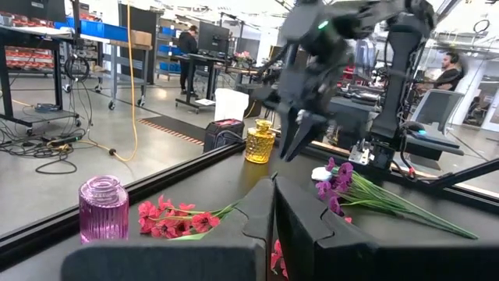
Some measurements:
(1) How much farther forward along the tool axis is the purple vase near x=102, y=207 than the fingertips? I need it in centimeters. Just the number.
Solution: 13.7
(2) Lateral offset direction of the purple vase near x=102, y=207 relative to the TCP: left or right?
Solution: left
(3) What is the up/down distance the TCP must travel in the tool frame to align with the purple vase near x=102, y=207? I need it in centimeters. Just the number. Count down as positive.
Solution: +10.5
